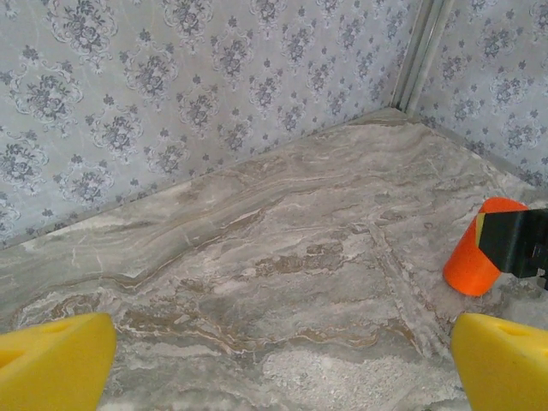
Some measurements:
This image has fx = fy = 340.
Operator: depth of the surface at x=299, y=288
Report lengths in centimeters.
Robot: Estimated at 39.8 centimeters.
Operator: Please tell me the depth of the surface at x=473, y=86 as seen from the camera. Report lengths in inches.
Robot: Its depth is about 25.6 inches.
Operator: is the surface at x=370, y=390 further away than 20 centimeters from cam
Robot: Yes.
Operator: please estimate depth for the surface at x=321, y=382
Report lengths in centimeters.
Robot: That's 32.5 centimeters.
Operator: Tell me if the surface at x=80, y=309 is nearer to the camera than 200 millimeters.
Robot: No.
